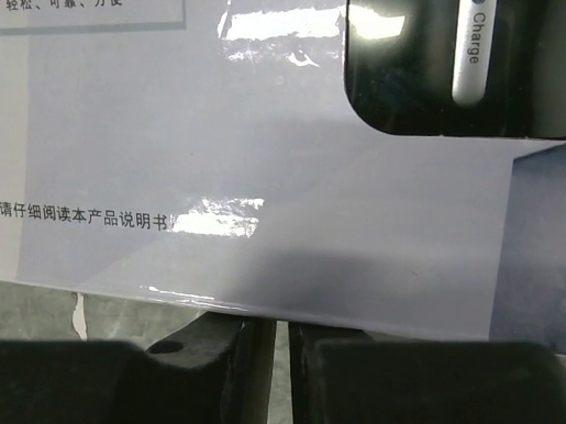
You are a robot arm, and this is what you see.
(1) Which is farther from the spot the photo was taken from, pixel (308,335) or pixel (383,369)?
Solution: Pixel (308,335)
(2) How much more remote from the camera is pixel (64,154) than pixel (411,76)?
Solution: 2.4 centimeters
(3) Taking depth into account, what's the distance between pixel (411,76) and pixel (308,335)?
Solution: 5.5 centimeters
